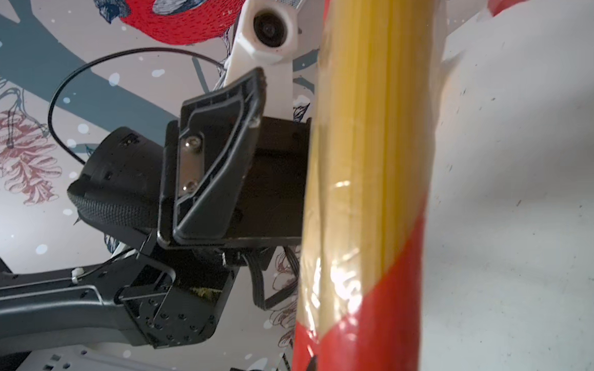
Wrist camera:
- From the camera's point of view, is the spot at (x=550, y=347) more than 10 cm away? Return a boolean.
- true
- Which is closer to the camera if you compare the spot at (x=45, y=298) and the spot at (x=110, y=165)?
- the spot at (x=110, y=165)
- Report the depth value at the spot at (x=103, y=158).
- roughly 25.0 cm
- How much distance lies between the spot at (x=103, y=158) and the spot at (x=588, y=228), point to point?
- roughly 35.5 cm
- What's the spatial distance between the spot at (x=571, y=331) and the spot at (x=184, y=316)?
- roughly 28.6 cm
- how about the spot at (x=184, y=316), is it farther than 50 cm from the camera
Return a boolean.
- false
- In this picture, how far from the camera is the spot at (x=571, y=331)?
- roughly 21.8 cm
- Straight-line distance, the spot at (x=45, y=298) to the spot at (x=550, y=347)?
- roughly 39.2 cm
